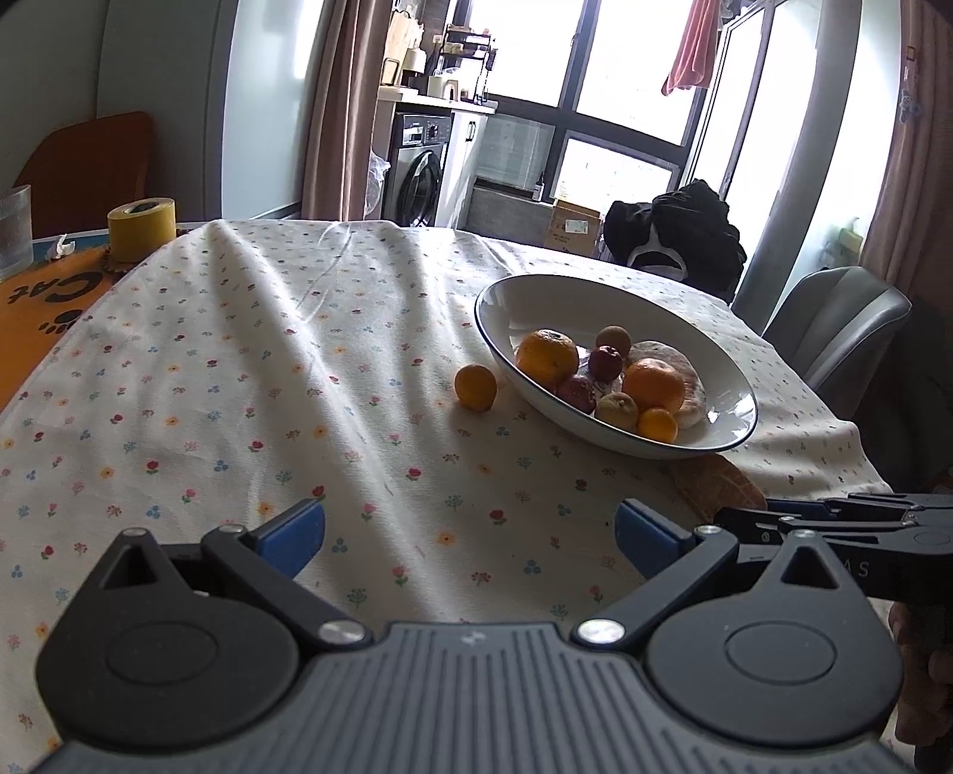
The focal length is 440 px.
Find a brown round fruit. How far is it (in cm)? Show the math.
Location: (603, 358)
Opposite edges: (605, 345), (605, 381)
Size in pixels = 381 - 345 = 36 px
Physical size ≈ 2.5 cm
Distance = focal length * physical size / size in pixels = 440 * 2.5 / 36 = 30.6 cm
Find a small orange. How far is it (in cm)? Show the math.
Location: (475, 383)
Opposite edges: (469, 408), (481, 365)
Size in pixels = sqrt((481 - 469)^2 + (408 - 365)^2) = 45 px
Physical size ≈ 2.6 cm
Distance = focal length * physical size / size in pixels = 440 * 2.6 / 45 = 25.4 cm
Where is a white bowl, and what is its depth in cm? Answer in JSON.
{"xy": [514, 307], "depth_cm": 32.4}
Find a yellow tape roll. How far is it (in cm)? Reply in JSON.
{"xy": [140, 227], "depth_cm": 33.2}
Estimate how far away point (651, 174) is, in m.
2.438
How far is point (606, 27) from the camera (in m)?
1.922
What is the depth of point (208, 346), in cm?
25.6
